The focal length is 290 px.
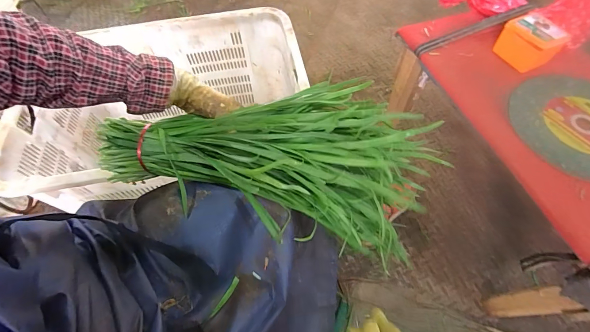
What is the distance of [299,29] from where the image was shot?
1.37 metres

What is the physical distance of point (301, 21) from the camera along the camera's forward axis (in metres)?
1.39

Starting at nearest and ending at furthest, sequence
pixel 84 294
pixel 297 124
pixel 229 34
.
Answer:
1. pixel 84 294
2. pixel 297 124
3. pixel 229 34

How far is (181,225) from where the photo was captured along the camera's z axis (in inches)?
16.71

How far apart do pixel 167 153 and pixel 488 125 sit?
61.7 cm

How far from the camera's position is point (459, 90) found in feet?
2.16

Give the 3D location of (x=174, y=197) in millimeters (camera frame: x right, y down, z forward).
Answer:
(-187, 48, 453)

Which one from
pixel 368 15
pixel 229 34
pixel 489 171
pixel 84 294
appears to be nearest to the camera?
pixel 84 294

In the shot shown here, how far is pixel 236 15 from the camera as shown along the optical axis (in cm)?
81.2

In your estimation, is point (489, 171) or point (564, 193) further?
point (489, 171)

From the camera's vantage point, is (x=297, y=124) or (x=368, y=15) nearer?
(x=297, y=124)

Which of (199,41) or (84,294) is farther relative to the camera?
(199,41)

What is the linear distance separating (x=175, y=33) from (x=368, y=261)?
2.774 ft

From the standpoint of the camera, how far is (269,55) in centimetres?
93.2

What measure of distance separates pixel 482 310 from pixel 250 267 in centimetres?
67.2

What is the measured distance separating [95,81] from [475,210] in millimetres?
1016

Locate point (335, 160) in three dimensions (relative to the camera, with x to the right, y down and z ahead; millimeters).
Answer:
(51, -8, 373)

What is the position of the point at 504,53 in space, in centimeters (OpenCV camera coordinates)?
(47.9, -25.6, 66.9)

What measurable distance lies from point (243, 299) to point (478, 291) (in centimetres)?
69.5

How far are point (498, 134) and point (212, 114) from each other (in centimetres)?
55.7

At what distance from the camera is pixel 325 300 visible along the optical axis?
57.9 cm

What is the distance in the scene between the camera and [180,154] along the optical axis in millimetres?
420

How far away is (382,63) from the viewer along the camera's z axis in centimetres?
125.3
